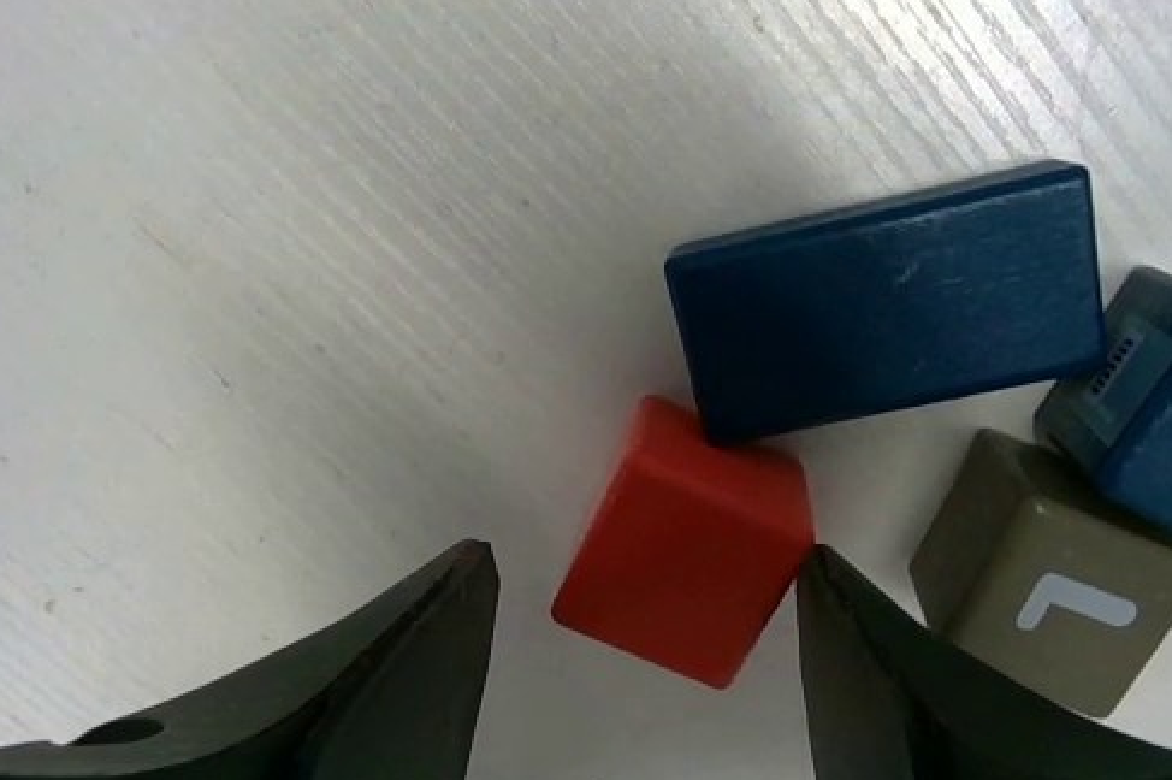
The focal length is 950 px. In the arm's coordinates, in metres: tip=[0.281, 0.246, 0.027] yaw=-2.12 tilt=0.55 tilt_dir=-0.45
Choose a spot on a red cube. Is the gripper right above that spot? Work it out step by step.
Red cube: at (684, 540)
Where the gripper would land: (644, 567)
Error right in the picture: about 0.008 m
Error up in the picture: about 0.011 m
Picture right, in the arm's axes = (cos(yaw), sin(yaw)) = (cos(-2.12), sin(-2.12)) = (-0.522, -0.853)
Picture up, in the arm's axes = (-sin(yaw), cos(yaw)) = (0.853, -0.522)
Move = error right * picture right + error up * picture up = 0.008 * (-0.522, -0.853) + 0.011 * (0.853, -0.522) = (0.005, -0.013) m
Target = tip + move = (0.281, 0.246) + (0.005, -0.013) = (0.286, 0.233) m
Length of the move = sqrt(0.005^2 + (-0.013)^2) = 0.014 m
Lined up (within 0.02 m)? 0.014 < 0.02, so yes
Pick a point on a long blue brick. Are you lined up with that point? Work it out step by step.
Long blue brick: at (891, 302)
Where the gripper would land: (644, 567)
Error right in the picture: about 0.035 m
Error up in the picture: about 0.042 m
Picture right, in the arm's axes = (cos(yaw), sin(yaw)) = (cos(-2.12), sin(-2.12)) = (-0.522, -0.853)
Picture up, in the arm's axes = (-sin(yaw), cos(yaw)) = (0.853, -0.522)
Move = error right * picture right + error up * picture up = 0.035 * (-0.522, -0.853) + 0.042 * (0.853, -0.522) = (0.018, -0.052) m
Target = tip + move = (0.281, 0.246) + (0.018, -0.052) = (0.299, 0.194) m
Length of the move = sqrt(0.018^2 + (-0.052)^2) = 0.055 m
Lined up (within 0.02 m)? 0.055 >= 0.02, so no
